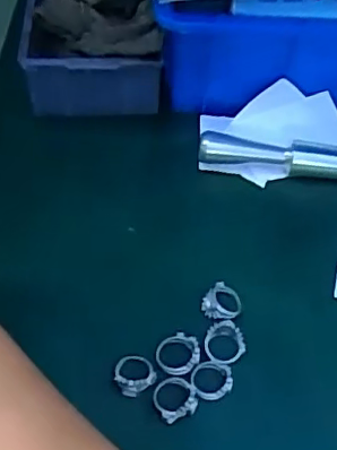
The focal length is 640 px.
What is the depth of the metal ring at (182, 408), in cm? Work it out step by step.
Edge pixels: (155, 408), (194, 389)
True size ≈ 2.3 cm
Apparent size = √((194 - 155)² + (408 - 389)²) = 43 px
Distance from the camera = focal length · true size / apparent size = 640 · 2.3 / 43 = 34.2 cm
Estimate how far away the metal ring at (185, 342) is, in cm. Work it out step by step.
Edge pixels: (155, 354), (200, 354)
True size ≈ 2.5 cm
Apparent size = 200 - 155 = 45 px
Distance from the camera = focal length · true size / apparent size = 640 · 2.5 / 45 = 35.6 cm
